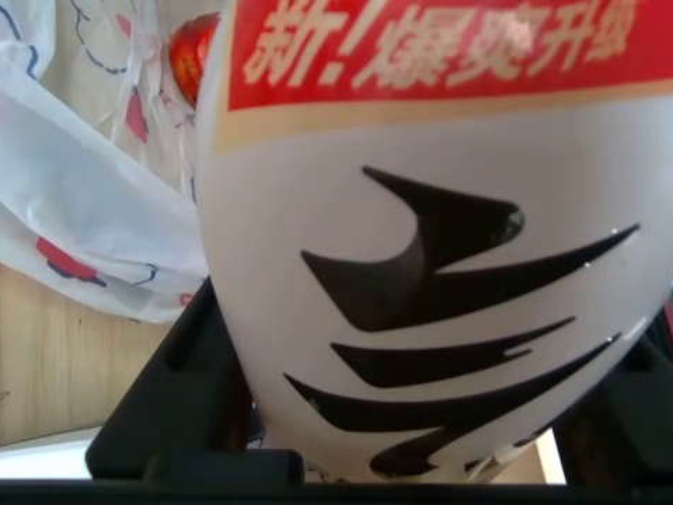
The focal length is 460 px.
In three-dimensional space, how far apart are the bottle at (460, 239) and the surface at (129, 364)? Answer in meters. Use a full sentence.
The actual distance between the bottle at (460, 239) and the surface at (129, 364) is close to 0.193 meters.
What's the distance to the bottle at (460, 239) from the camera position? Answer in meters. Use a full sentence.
The bottle at (460, 239) is at a depth of 0.054 meters.
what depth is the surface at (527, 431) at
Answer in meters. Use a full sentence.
By my estimate, the surface at (527, 431) is 0.075 meters from the camera.
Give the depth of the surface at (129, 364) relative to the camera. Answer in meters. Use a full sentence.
Looking through the camera, the surface at (129, 364) is about 0.207 meters away.
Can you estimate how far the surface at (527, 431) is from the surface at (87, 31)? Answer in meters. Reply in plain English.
Straight-line distance, the surface at (87, 31) to the surface at (527, 431): 0.260 meters.
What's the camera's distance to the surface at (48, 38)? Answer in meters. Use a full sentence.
From where the picture was taken, the surface at (48, 38) is about 0.199 meters away.
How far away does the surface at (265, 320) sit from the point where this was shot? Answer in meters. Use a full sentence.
The surface at (265, 320) is at a depth of 0.069 meters.
